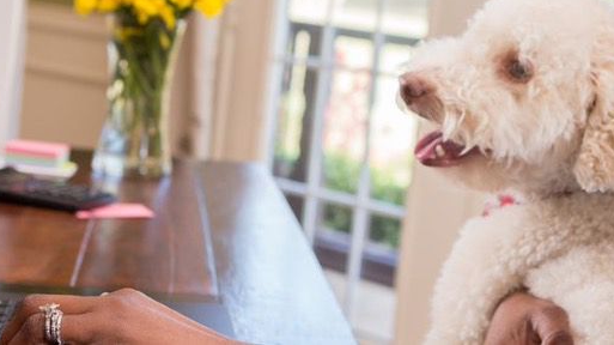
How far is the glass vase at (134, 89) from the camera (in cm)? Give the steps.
Endpoints: (147, 24), (132, 179)
Actual size ≈ 26.8 cm
Apparent size = √((147 - 132)² + (179 - 24)²) = 156 px
Focal length ≈ 1250 px
Distance = focal length · actual size / apparent size = 1250 · 26.8 / 156 = 214.7 cm
